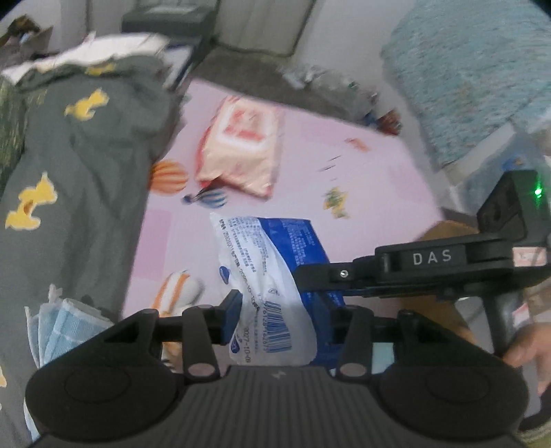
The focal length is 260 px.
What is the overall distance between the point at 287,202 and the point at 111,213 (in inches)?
9.58

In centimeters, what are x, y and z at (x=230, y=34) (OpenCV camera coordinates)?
(-37.0, -160.9, 159.4)

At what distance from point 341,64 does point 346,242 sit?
188.8 centimetres

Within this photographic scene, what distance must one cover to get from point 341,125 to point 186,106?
34.7 cm

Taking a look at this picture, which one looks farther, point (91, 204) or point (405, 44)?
point (405, 44)

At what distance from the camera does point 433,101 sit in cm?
110.4

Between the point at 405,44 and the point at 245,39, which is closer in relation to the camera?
the point at 405,44

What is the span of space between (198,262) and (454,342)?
0.274 metres

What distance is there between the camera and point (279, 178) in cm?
40.2

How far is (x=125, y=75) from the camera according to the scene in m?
0.313

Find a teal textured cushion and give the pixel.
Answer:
(475, 69)

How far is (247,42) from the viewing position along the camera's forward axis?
166.9 cm

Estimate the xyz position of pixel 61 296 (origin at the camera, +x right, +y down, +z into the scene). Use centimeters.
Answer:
(-19.9, 5.7, 17.0)

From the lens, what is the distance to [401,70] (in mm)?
1309

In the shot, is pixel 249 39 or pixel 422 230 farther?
pixel 249 39

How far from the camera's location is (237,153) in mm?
334

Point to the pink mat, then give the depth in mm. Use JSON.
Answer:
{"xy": [372, 179], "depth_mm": 478}

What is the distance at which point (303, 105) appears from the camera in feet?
4.808

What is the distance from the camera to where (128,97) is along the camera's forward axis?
0.295 meters
